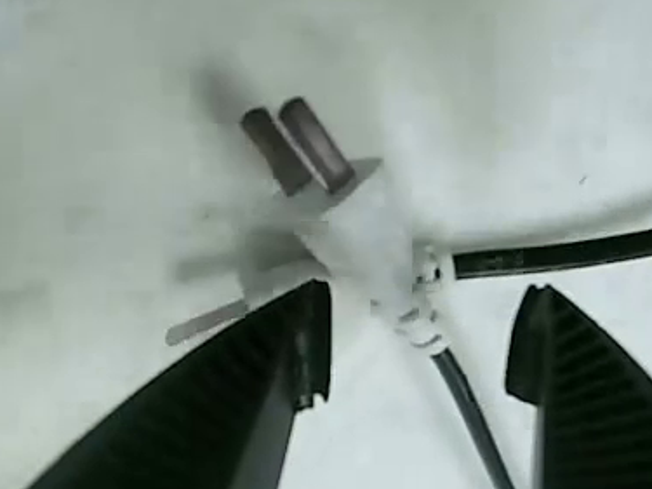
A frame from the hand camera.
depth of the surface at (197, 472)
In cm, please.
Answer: 9.3 cm, roughly.
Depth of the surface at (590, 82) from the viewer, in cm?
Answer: Its depth is about 15.0 cm.
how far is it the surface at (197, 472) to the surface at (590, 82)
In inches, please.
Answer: It's about 4.1 in.
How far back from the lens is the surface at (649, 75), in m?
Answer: Approximately 0.151 m.
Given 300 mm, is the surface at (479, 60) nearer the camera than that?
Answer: yes
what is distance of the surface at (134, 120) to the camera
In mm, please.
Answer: 143 mm from the camera.
